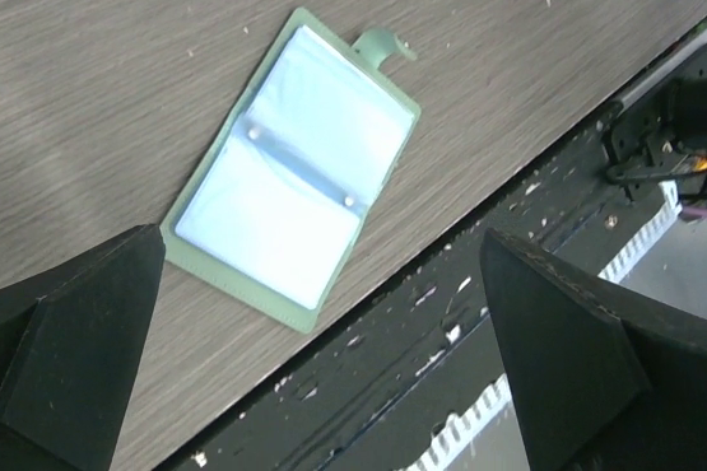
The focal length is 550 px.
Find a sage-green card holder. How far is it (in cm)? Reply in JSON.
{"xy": [268, 213], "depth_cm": 30.1}
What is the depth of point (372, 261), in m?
0.342
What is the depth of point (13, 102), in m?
0.250
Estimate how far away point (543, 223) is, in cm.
41.6
